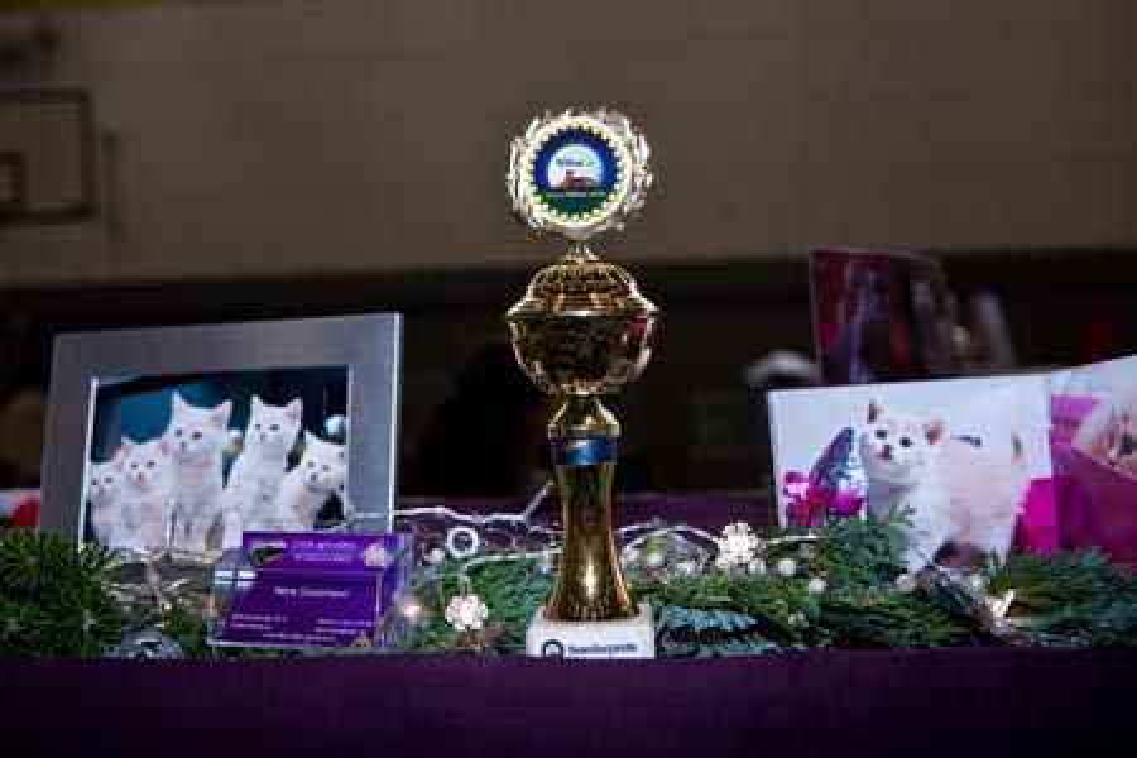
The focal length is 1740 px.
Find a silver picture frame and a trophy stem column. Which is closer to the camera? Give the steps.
Silver picture frame: at (228, 360), depth ≈ 98.9 cm
Trophy stem column: at (587, 516), depth ≈ 82.7 cm
Depths: 82.7 < 98.9
Closer: trophy stem column
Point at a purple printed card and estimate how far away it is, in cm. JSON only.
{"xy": [312, 589], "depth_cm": 82.4}
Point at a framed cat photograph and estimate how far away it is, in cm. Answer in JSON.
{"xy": [223, 430], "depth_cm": 97.6}
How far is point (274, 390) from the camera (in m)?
0.97
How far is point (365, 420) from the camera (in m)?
0.94
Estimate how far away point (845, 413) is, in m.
0.95
